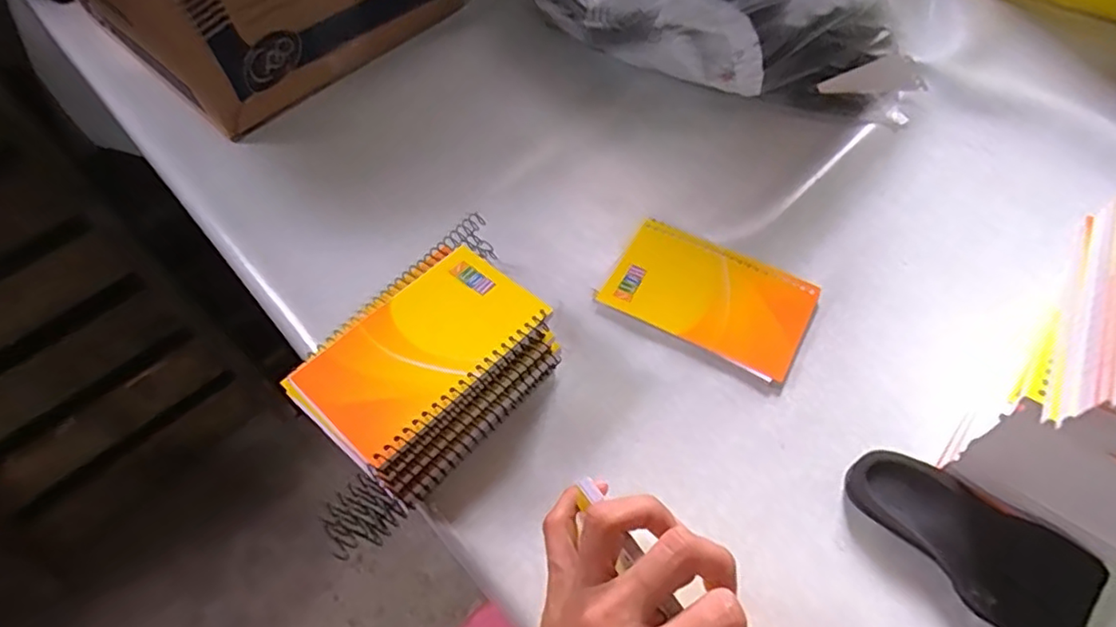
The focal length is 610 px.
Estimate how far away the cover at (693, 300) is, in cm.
41.6
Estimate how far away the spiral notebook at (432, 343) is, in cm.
35.2
